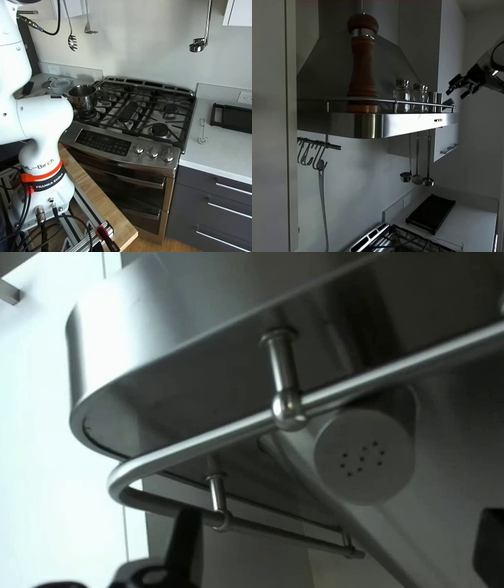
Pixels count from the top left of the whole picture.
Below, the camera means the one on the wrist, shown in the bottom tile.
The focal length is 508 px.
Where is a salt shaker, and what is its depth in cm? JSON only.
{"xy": [364, 459], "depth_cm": 18.7}
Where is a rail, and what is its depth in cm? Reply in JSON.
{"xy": [487, 339], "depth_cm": 15.3}
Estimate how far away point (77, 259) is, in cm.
49.6
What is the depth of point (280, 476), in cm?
38.6
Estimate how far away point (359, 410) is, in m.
0.177
